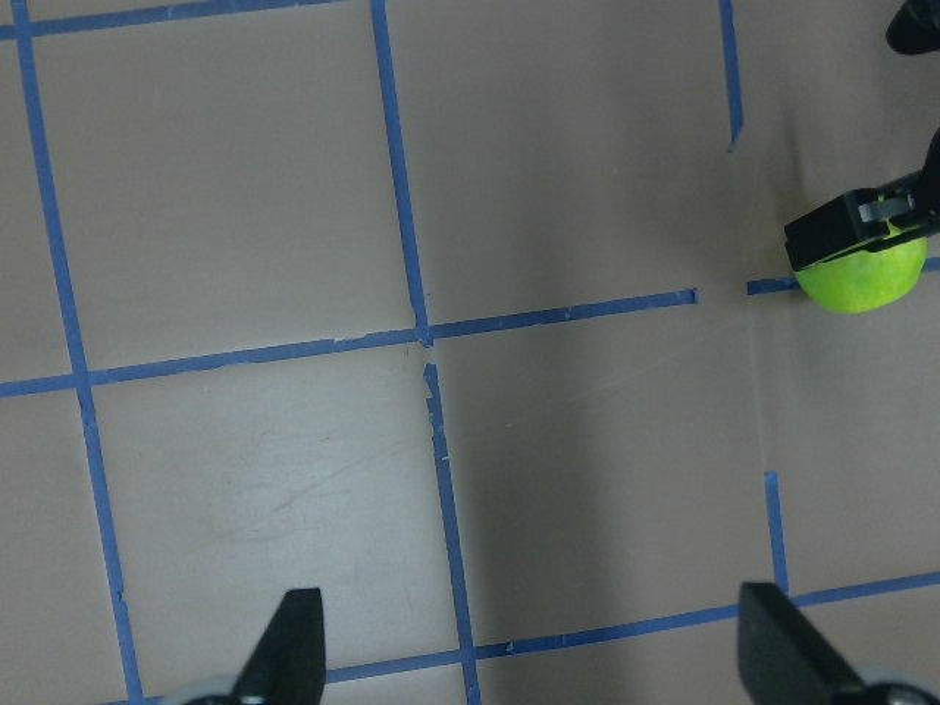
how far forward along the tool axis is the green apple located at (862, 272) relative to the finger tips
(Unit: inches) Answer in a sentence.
Looking down the gripper's axis, the fingertips are behind the green apple located at (862, 272) by 11.0 inches.
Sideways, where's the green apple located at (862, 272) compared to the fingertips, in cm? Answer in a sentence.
With respect to the gripper tips, the lateral displacement of the green apple located at (862, 272) is 23.0 centimeters to the right.
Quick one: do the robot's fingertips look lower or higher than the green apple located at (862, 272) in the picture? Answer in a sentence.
The robot's fingertips are lower in the picture.
